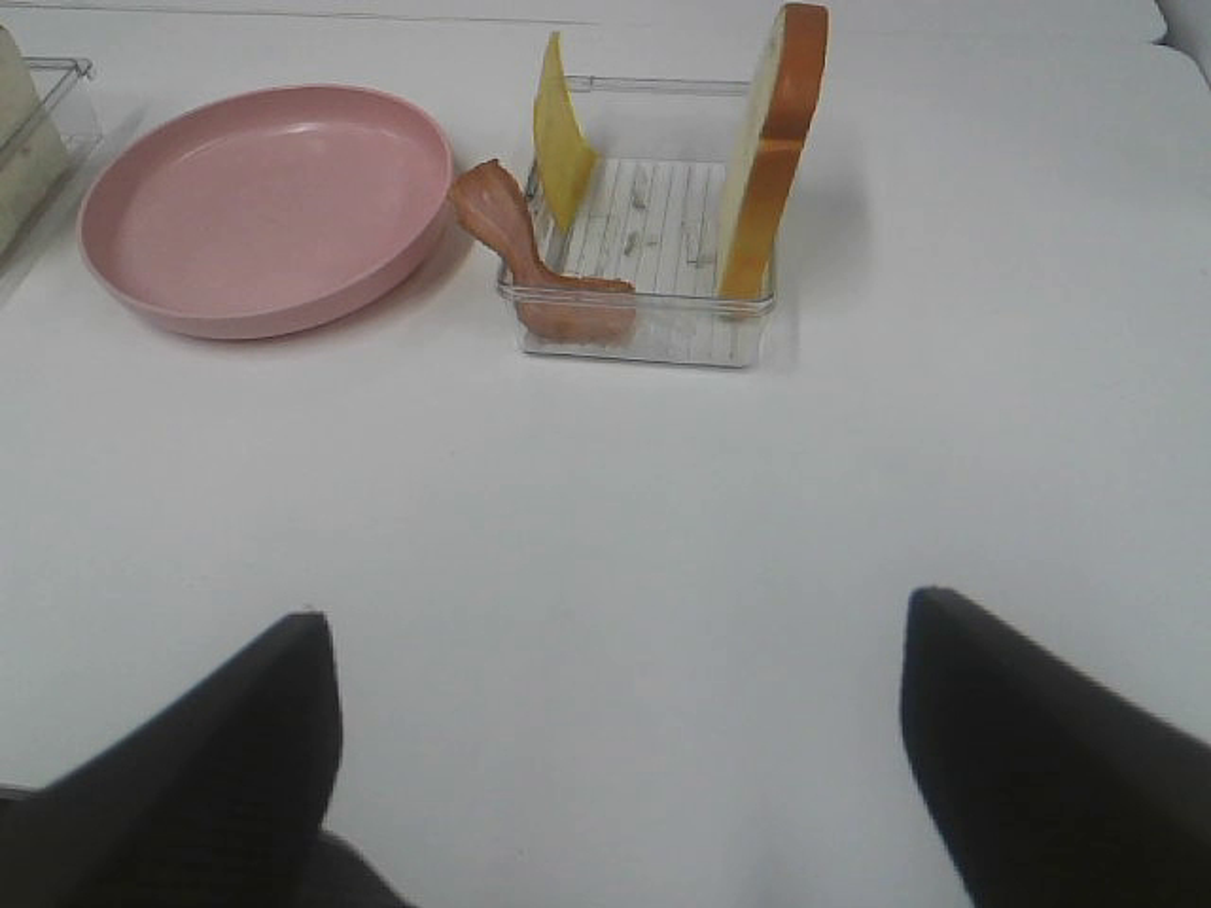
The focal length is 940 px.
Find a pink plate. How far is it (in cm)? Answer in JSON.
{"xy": [265, 197], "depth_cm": 56.2}
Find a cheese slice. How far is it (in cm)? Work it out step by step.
Position in the image: (557, 131)
Endpoints: (543, 56), (578, 211)
Size in pixels = sqrt((578 - 543)**2 + (211 - 56)**2) = 159 px
True size ~ 8.7 cm
Distance = focal length * true size / size in pixels = 940 * 8.7 / 159 = 51.4 cm
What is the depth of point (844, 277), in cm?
51.0
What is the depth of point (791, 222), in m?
0.541
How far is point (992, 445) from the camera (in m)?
0.434
